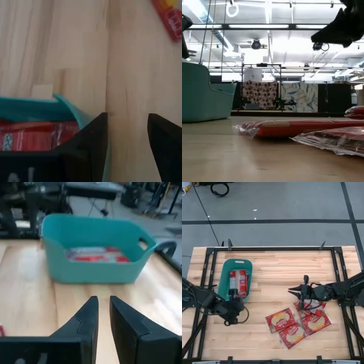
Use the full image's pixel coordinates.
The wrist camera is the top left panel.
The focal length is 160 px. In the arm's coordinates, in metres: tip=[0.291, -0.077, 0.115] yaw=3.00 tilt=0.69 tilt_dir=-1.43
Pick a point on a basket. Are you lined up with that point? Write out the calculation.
Basket: pixel (12, 109)
Spot straight below the gripper: (143, 132)
Gap right in the image ≈ -0.186 m
Gap up in the image ≈ 0.035 m
Image right, in the arm's axes = (cos(yaw), sin(yaw)) = (cos(3.00), sin(3.00)) = (-0.990, 0.141)
Image up, in the arm's axes = (-sin(yaw), cos(yaw)) = (-0.141, -0.990)
Move = gap right · image right + gap up · image up = -0.186 · (-0.990, 0.141) + 0.035 · (-0.141, -0.990) = (0.179, -0.061) m
New position = tip + move = (0.291, -0.077) + (0.179, -0.061) = (0.470, -0.138) m
Length of the move = √(0.179² + (-0.061)²) = 0.189 m
Lined up (within 0.02 m)? 0.189 ≥ 0.02, so no
